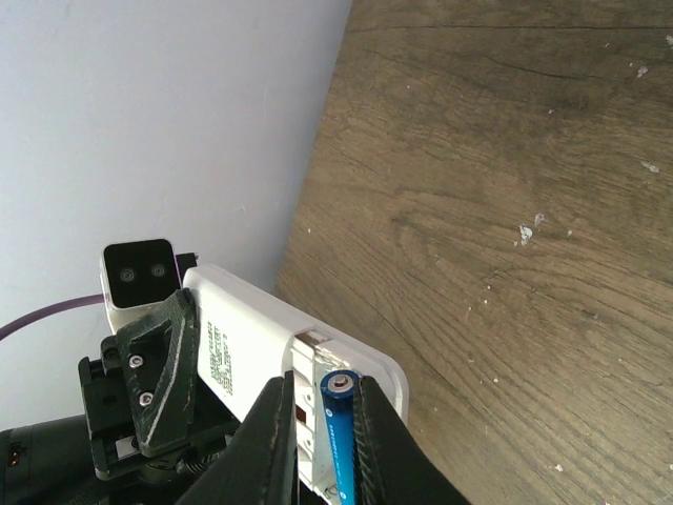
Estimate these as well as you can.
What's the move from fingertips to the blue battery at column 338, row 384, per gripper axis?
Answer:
left: 0.0 inches / up: 0.2 inches / back: 0.0 inches
